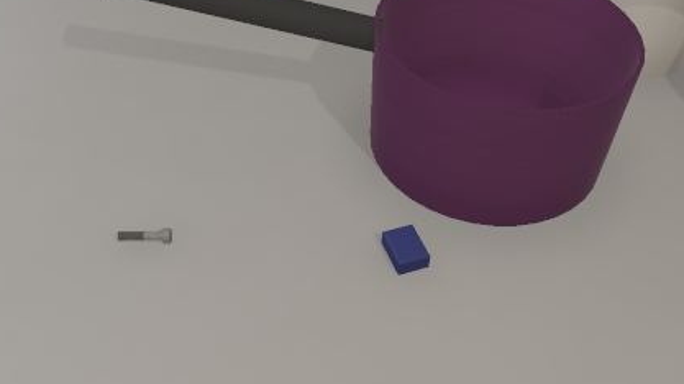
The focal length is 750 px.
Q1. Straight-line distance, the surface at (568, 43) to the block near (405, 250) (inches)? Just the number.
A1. 8.4

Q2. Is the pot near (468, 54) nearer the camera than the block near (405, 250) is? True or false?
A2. false

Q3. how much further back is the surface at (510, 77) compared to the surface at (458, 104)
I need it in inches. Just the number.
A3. 6.6

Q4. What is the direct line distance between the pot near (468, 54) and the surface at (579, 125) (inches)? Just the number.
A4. 6.8

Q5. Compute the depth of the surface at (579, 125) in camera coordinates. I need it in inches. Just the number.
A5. 16.7

